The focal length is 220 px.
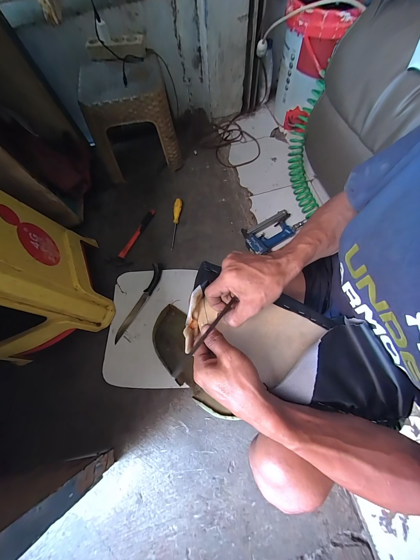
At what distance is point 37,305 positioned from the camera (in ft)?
1.67

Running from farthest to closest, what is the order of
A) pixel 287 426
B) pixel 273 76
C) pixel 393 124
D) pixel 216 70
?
pixel 273 76, pixel 216 70, pixel 393 124, pixel 287 426

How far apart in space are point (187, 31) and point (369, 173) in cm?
98.4

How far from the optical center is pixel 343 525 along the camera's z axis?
54.3 centimetres

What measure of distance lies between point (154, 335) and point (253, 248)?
1.458 ft

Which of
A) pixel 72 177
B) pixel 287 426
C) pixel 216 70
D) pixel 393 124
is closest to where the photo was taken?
pixel 287 426

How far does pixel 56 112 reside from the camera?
0.75 meters

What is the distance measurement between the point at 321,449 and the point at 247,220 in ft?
2.46

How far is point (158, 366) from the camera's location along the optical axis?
2.218 feet

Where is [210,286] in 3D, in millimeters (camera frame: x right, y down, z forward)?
(1, 10, 316)

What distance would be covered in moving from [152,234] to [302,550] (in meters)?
0.99

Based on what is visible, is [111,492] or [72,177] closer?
[111,492]

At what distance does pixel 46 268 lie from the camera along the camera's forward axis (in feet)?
1.74

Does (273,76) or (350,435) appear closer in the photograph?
(350,435)

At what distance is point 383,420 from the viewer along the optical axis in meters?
0.34

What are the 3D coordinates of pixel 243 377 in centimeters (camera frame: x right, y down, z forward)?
(4.0, 11.4, 25.5)

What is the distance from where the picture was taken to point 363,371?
0.36 metres

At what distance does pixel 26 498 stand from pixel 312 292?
2.252 feet

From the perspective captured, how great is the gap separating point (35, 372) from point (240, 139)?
4.081 feet

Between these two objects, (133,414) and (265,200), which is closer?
(133,414)

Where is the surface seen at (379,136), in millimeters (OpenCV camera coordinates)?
(433, -366, 555)

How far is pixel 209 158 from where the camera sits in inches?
38.97

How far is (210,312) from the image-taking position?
13.36 inches
